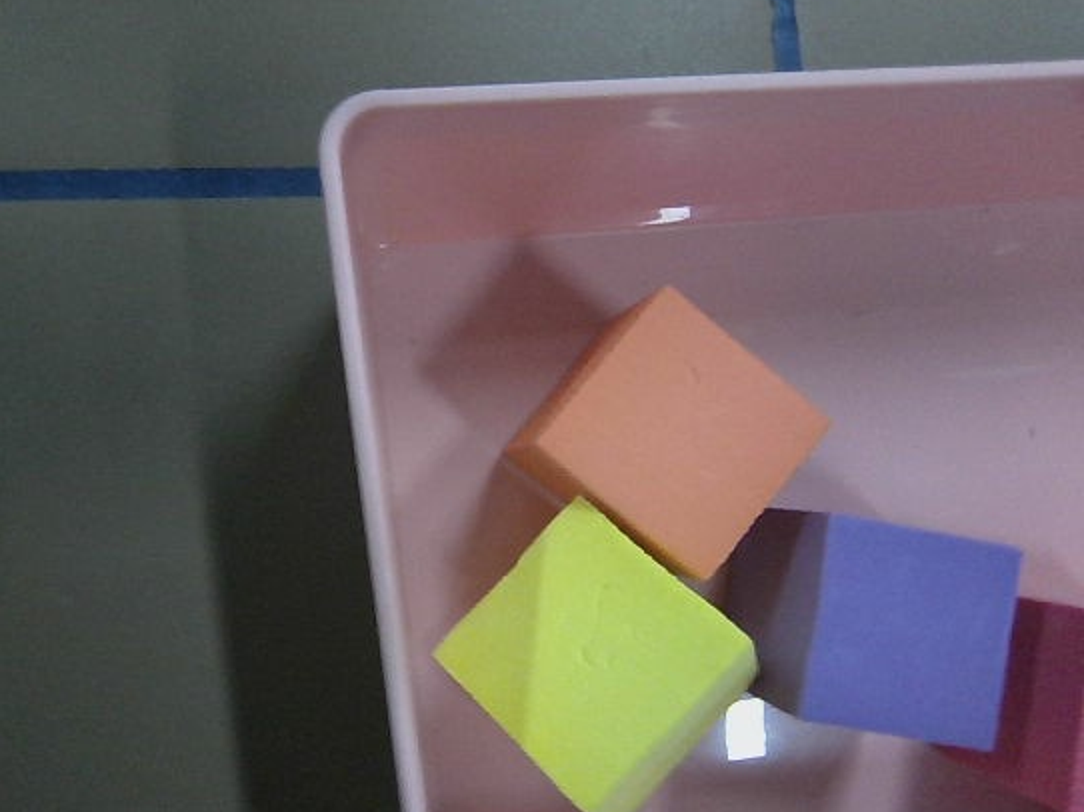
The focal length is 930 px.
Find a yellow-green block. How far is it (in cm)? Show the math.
Pixel: (607, 667)
Edge pixels: (504, 578), (691, 747)
Size in pixels = √((691 - 504)² + (747 - 578)²) = 252 px
Real size ≈ 7.6 cm
Distance = focal length × real size / size in pixels = 930 × 7.6 / 252 = 28.0 cm
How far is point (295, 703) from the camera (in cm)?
32.4
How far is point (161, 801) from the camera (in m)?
0.324
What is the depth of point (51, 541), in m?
0.322
